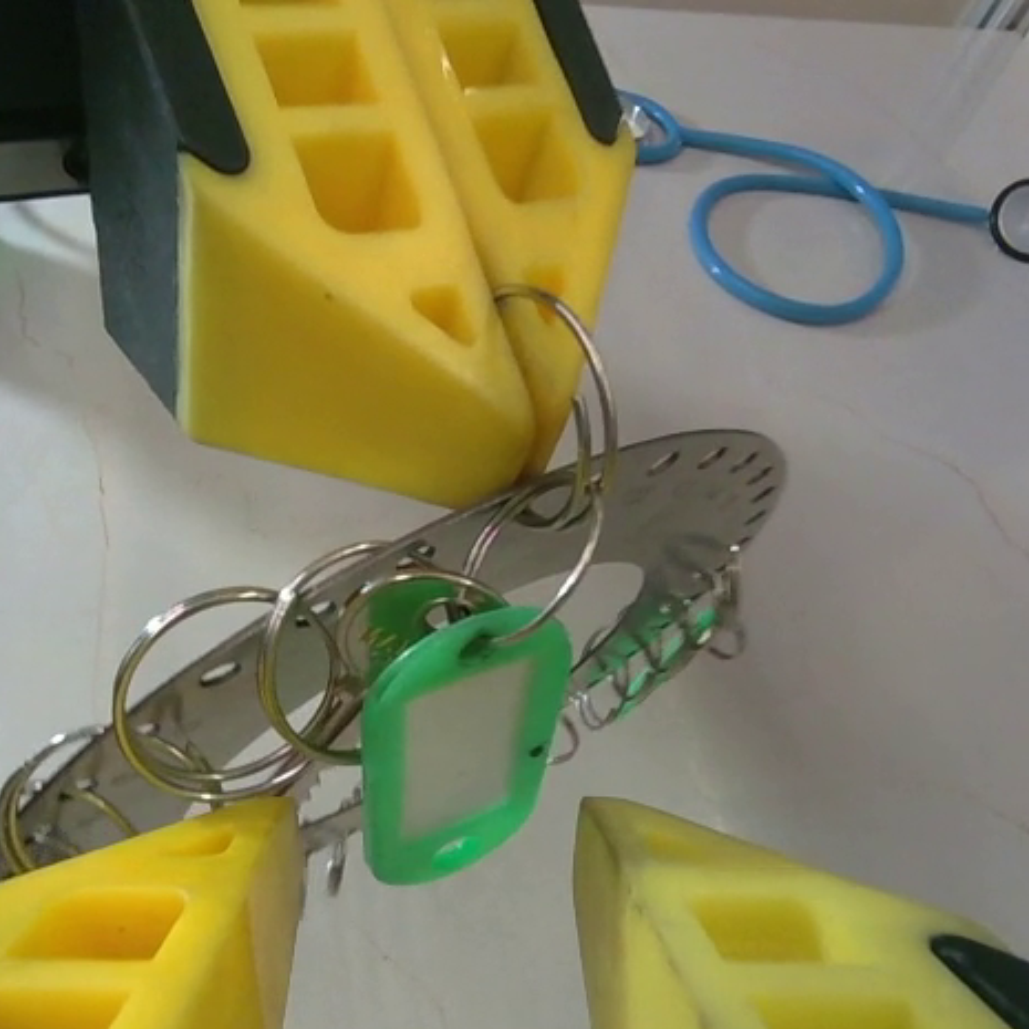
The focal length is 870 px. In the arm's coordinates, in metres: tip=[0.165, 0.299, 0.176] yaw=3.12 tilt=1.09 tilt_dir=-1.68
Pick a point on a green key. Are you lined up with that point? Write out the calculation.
Green key: pixel (465, 755)
Spot straight below the gripper: (420, 875)
Gap right in the picture ≈ 0.004 m
Gap up in the picture ≈ 0.011 m
Picture right, in the arm's axes = (cos(yaw), sin(yaw)) = (cos(3.12), sin(3.12)) = (-1.000, 0.022)
Picture up, in the arm's axes = (-sin(yaw), cos(yaw)) = (-0.022, -1.000)
Move = gap right * picture right + gap up * picture up = 0.004 * (-1.000, 0.022) + 0.011 * (-0.022, -1.000) = (-0.004, -0.011) m
Target = tip + move = (0.165, 0.299) + (-0.004, -0.011) = (0.161, 0.288) m
Length of the move = sqrt((-0.004)^2 + (-0.011)^2) = 0.012 m
Lined up (within 0.02 m)? 0.012 < 0.02, so yes
